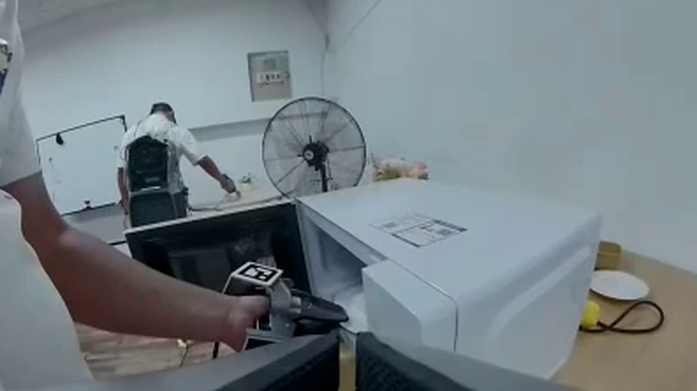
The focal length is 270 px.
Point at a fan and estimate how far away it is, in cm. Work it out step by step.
Pixel: (314, 141)
Edges: (262, 155), (362, 135)
Size in pixels = sqrt((362 - 262)^2 + (155 - 135)^2) = 102 px
Actual size: about 70.4 cm
Distance from the camera = focal length * actual size / size in pixels = 270 * 70.4 / 102 = 186.4 cm
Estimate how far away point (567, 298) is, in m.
0.230
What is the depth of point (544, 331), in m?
0.221
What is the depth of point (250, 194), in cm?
218.8
